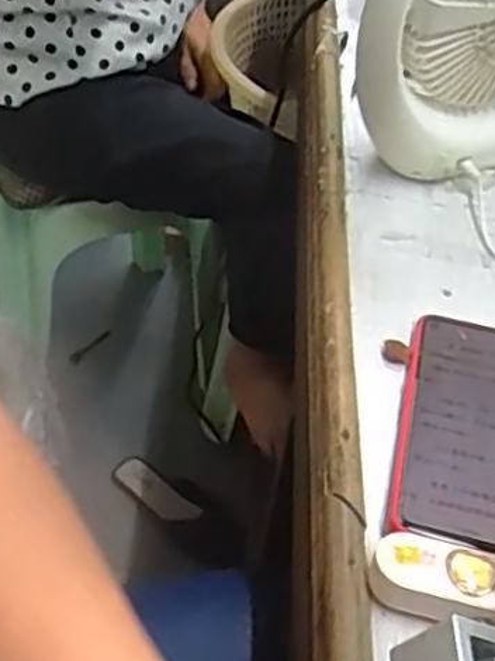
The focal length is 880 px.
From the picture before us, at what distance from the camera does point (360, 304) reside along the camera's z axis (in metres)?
0.55

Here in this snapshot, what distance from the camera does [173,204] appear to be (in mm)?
929

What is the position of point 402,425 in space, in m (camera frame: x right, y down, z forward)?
(0.083, 0.051, 0.471)

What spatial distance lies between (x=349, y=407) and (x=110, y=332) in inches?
41.88

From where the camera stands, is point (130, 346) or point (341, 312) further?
point (130, 346)

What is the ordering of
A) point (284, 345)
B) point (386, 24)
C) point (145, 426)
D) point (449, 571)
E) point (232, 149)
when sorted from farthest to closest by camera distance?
point (145, 426)
point (284, 345)
point (232, 149)
point (386, 24)
point (449, 571)

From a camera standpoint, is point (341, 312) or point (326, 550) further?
point (341, 312)

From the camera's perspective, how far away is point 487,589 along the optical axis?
1.292 ft

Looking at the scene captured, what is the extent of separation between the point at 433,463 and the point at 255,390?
24.67 inches

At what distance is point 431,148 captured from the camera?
60.9 centimetres

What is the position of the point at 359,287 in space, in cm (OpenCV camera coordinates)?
(7.1, -2.7, 56.5)

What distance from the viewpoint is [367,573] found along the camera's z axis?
1.364ft

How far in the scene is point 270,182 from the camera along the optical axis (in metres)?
0.85

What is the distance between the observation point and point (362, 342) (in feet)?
1.73

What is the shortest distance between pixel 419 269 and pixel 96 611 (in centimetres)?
35.8

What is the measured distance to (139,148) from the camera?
90.0cm

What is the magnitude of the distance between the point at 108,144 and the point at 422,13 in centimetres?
44.6

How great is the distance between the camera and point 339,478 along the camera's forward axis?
1.495 ft

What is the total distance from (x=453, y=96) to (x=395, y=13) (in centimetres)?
8.3

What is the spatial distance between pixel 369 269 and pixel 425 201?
0.298 ft

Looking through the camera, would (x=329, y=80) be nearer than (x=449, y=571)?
No

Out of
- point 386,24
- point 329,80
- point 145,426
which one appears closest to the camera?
point 386,24

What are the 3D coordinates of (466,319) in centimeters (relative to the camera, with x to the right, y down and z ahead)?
(13.5, -0.6, 54.5)
